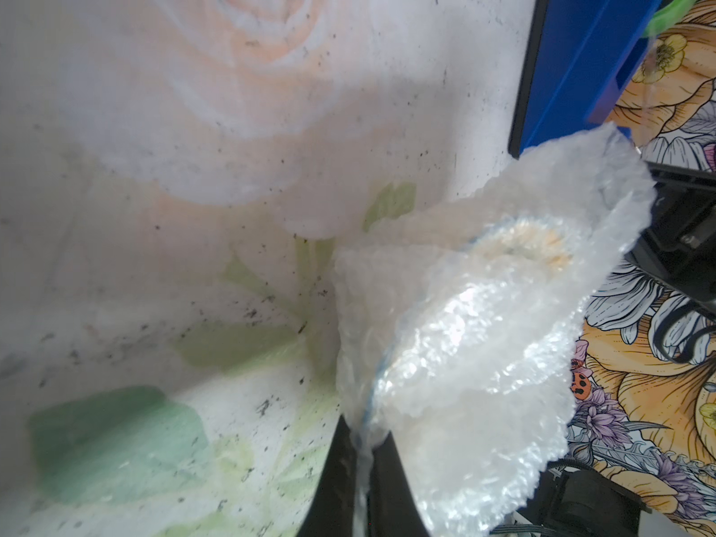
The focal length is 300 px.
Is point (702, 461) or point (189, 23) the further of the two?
point (702, 461)

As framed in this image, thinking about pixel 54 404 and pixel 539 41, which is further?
pixel 539 41

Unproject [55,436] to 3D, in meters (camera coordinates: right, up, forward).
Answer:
(-0.069, -0.036, 0.071)

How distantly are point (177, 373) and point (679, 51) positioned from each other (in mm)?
710

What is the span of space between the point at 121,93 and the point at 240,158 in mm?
27

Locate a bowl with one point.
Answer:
[526, 242]

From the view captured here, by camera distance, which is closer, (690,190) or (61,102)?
(61,102)

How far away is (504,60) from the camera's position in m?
0.176

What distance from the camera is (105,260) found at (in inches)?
2.68

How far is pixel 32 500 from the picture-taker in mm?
71

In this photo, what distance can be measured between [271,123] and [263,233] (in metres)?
0.030

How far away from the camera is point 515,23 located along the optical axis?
0.577 feet

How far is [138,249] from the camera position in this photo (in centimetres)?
7.2

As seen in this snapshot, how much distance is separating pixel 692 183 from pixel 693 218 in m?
0.023

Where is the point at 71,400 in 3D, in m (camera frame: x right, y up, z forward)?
(-0.066, -0.028, 0.071)

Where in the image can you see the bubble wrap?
(479, 325)

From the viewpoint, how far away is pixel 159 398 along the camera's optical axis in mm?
85

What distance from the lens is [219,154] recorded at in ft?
0.256

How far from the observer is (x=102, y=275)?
0.068 m
